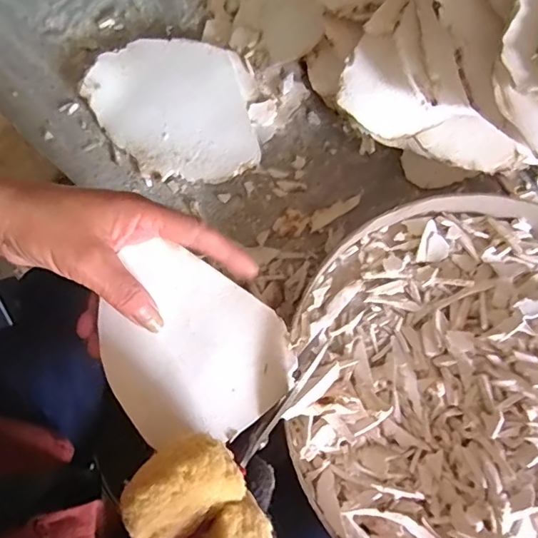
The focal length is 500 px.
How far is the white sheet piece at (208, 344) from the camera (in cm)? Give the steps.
Opposite edges: (157, 238), (157, 450)
True size ~ 13.0 cm
Size in the image = 450 - 238 = 212 px
Distance from the camera = focal length * true size / size in the image = 500 * 13.0 / 212 = 30.7 cm
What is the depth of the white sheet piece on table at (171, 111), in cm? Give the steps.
Opposite edges: (80, 94), (254, 94)
True size ~ 16.2 cm
Size in the image = 254 - 80 = 174 px
Distance from the camera = focal length * true size / size in the image = 500 * 16.2 / 174 = 46.6 cm
